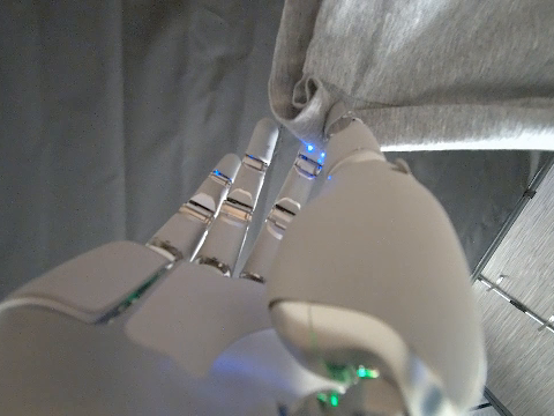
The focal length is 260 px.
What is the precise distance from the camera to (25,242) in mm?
491

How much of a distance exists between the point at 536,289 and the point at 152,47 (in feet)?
7.001

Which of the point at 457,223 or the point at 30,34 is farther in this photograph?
the point at 457,223

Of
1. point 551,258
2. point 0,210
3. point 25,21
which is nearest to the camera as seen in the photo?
point 25,21

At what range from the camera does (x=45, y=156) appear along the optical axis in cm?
44.2

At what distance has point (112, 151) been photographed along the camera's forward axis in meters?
0.466

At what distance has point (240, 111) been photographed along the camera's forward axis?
1.623 ft

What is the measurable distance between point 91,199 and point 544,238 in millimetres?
2142

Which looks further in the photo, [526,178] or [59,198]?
[526,178]

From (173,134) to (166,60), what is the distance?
0.367 ft

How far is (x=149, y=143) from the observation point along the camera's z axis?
476mm

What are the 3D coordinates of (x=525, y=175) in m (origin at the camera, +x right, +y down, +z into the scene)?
(0.777, -0.094, 0.804)

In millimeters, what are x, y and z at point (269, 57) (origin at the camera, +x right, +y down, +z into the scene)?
(-14, -253, 472)

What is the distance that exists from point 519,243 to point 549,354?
1.888ft

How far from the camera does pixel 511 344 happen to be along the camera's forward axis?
1.551m

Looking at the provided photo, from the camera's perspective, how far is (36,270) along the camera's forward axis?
0.518 metres

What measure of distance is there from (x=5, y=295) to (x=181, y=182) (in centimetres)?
42.8

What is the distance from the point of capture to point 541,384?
4.703ft

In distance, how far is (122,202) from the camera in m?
0.507

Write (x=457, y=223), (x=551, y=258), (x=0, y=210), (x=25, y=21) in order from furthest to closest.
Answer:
(x=551, y=258)
(x=457, y=223)
(x=0, y=210)
(x=25, y=21)

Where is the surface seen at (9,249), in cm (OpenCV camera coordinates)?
(-51.5, 7.3, 48.9)

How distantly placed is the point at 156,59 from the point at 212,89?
0.097 m

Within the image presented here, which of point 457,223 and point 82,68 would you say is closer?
point 82,68
